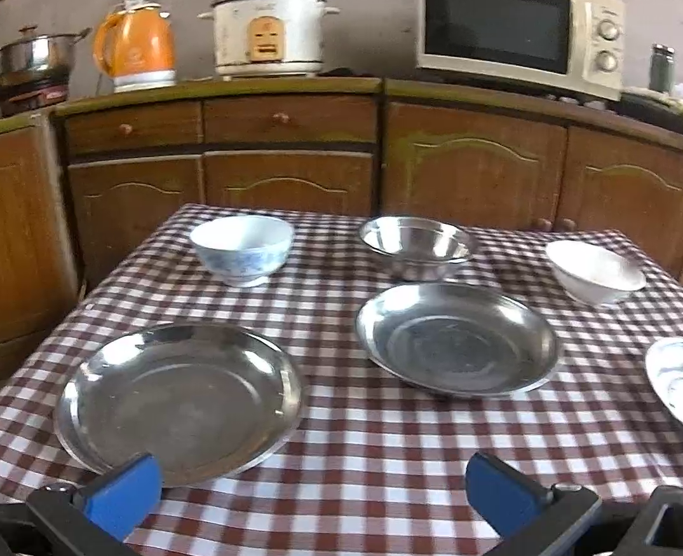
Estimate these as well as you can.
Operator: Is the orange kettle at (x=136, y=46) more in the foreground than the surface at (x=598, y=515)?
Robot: No
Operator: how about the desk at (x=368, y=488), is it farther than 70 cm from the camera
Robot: No
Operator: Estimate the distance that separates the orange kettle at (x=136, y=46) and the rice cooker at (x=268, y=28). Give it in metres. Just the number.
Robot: 0.339
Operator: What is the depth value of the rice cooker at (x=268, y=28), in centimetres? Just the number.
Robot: 95.8
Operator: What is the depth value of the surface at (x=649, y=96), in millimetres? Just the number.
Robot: 917
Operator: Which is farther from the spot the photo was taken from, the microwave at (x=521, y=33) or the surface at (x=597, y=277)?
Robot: microwave at (x=521, y=33)
